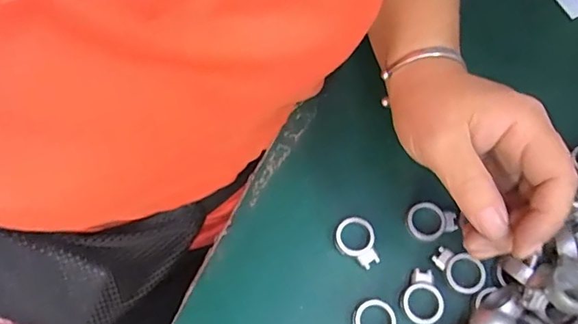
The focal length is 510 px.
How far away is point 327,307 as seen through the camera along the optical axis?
334mm

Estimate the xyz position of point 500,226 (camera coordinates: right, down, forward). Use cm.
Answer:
(10.3, 3.2, 24.9)

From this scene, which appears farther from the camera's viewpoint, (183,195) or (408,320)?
(183,195)

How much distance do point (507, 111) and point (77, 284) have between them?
0.307m

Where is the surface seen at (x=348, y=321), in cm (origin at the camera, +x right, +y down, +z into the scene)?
(3.8, 10.3, 32.8)

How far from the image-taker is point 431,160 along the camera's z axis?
0.261 meters

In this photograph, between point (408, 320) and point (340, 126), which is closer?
point (408, 320)

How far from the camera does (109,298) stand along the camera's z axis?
37.6cm

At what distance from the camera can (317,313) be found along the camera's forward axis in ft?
1.097

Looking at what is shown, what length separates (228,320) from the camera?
34.7 cm

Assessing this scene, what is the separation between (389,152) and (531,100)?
0.127m

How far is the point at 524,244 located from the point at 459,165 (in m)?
0.048

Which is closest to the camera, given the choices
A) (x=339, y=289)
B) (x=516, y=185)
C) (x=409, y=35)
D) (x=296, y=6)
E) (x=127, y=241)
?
(x=296, y=6)

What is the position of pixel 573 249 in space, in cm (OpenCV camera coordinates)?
(16.9, 5.2, 30.2)

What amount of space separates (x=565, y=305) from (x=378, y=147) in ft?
0.506

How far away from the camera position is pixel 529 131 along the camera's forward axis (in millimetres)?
245

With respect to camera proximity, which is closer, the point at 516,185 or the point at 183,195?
the point at 516,185

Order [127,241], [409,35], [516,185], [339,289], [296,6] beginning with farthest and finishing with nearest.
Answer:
[127,241]
[339,289]
[409,35]
[516,185]
[296,6]

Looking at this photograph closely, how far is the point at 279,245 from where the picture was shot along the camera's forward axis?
0.353 m

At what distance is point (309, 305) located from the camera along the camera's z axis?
0.337m

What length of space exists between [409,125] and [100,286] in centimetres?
25.3

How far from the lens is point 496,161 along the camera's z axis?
26.9 centimetres

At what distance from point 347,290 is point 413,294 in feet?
0.138
